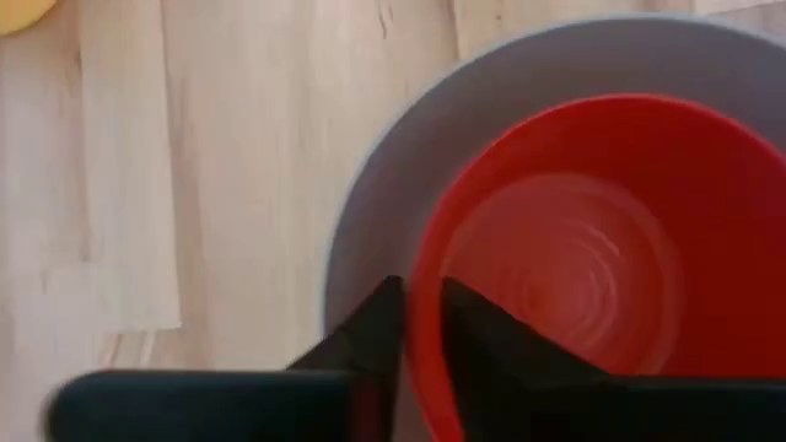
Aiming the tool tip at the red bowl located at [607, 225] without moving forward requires 0.066m to the right and 0.006m up.
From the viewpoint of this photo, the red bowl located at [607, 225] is 0.140m away.
